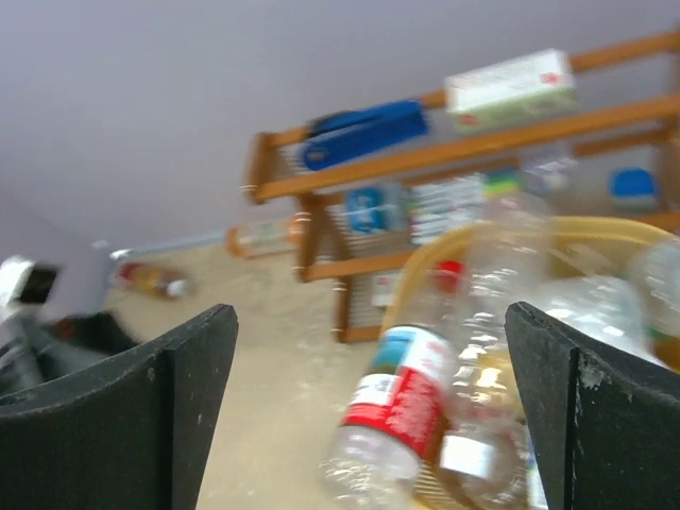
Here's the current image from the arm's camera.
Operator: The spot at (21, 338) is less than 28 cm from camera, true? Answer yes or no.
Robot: no
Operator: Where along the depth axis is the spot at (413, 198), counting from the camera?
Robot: Close to 62.0 cm.
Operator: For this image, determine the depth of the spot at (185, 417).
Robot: That's 11.2 cm.
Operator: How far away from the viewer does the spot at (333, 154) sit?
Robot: 52.6 cm from the camera.
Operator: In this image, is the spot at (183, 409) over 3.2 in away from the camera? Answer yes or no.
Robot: yes
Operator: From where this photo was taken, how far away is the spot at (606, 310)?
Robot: Somewhere near 27.5 cm.
